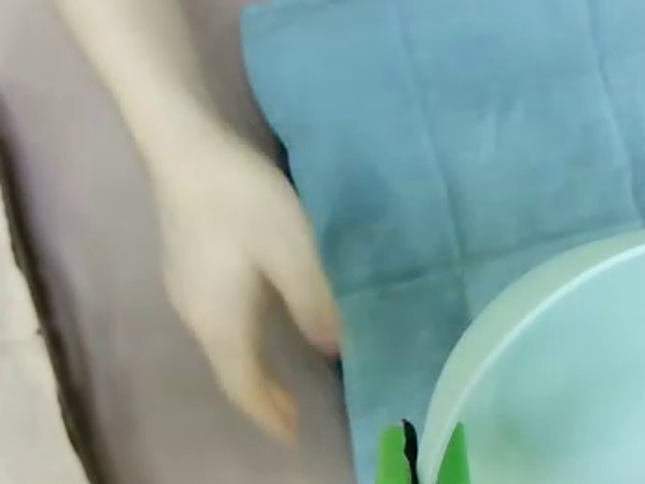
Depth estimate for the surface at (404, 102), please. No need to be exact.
35 cm or so.

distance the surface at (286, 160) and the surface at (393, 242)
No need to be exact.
~8 cm

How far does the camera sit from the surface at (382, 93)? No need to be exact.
Estimated at 35 cm.

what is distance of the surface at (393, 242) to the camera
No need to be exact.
That's 36 cm.

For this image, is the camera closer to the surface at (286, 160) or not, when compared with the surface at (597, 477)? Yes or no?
No

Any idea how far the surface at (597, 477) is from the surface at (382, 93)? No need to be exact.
Best guess: 24 cm.

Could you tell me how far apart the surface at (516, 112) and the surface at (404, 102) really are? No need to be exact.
Around 6 cm, point to point.

